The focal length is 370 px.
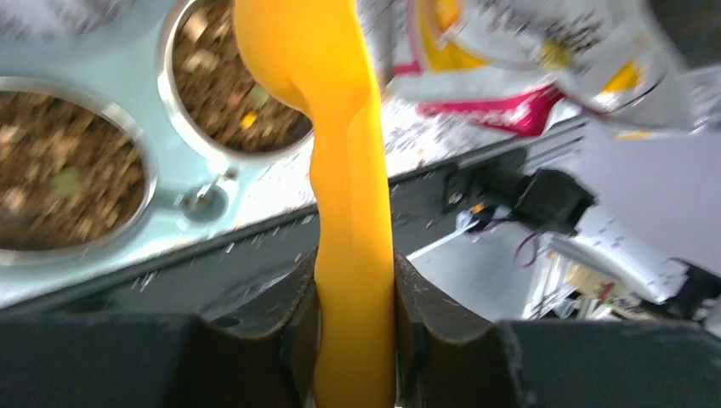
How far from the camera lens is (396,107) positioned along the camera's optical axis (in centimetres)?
42.3

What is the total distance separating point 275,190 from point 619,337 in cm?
35.4

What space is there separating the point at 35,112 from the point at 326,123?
0.676 ft

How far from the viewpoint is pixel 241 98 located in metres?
0.268

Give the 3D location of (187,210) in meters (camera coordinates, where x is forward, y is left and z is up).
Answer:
(0.278, 0.133, -0.002)

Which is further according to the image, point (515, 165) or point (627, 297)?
point (627, 297)

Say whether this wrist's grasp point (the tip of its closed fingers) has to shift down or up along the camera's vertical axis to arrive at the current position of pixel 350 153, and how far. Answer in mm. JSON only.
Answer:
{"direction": "up", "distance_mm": 34}

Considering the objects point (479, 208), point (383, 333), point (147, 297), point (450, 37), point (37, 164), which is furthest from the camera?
point (479, 208)

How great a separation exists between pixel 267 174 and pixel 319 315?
272mm

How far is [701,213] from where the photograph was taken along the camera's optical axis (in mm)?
630

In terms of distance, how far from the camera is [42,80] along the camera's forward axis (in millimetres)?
194

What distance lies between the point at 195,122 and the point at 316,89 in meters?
0.181

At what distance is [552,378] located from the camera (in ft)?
0.100

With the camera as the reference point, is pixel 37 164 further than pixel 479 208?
No

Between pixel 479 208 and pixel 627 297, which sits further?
pixel 627 297

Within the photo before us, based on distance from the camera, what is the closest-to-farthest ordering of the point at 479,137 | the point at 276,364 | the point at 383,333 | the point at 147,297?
1. the point at 276,364
2. the point at 383,333
3. the point at 147,297
4. the point at 479,137

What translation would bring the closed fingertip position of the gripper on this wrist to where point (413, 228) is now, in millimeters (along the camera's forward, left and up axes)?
(372, -75, -10)

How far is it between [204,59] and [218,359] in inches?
9.77

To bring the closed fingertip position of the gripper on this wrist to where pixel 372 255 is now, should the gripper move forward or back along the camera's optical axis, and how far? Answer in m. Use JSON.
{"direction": "back", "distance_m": 0.047}

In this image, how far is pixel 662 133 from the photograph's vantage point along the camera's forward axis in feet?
0.756

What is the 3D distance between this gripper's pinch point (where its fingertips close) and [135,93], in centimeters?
18.0

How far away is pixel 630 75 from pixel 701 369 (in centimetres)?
25.6

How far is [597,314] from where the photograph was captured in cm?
126.7

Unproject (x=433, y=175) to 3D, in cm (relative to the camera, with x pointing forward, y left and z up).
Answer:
(50.4, -9.7, 4.5)

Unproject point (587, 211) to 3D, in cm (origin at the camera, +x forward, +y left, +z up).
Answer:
(47.7, -29.7, -0.4)

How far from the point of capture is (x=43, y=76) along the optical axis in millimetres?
195

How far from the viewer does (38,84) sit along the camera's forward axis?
19.4 centimetres
